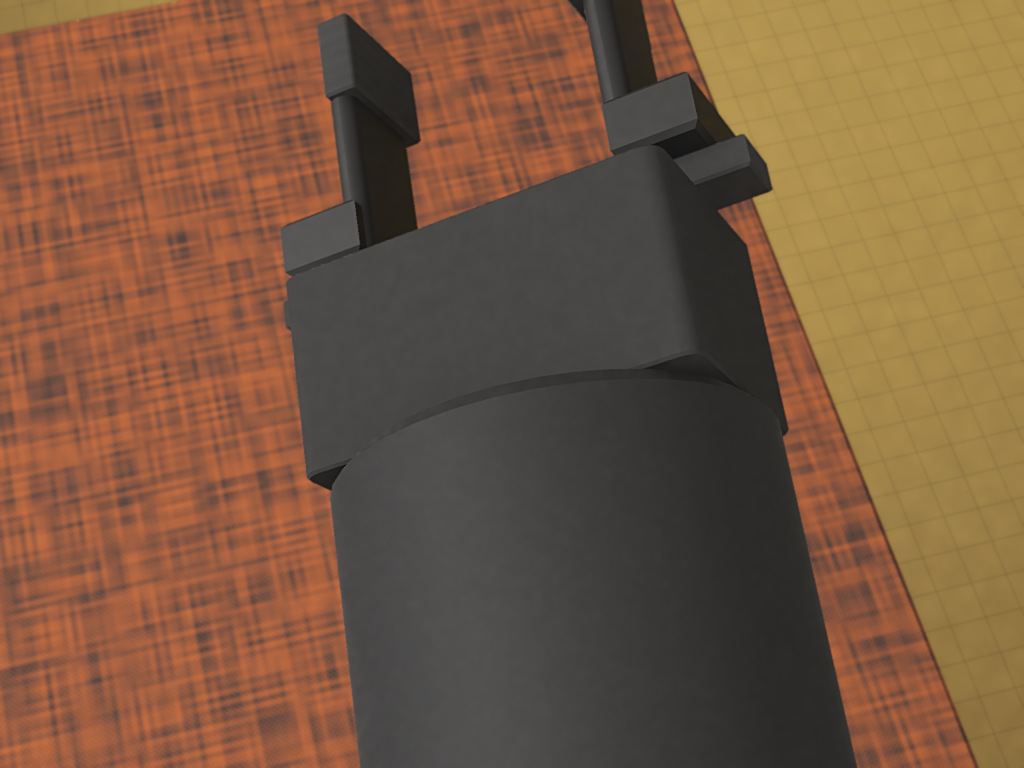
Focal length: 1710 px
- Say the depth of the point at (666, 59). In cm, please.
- 64.8cm
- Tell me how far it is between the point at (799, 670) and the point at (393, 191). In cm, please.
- 12.1cm
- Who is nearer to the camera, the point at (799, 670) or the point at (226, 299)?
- The point at (799, 670)
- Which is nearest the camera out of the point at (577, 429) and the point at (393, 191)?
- The point at (577, 429)
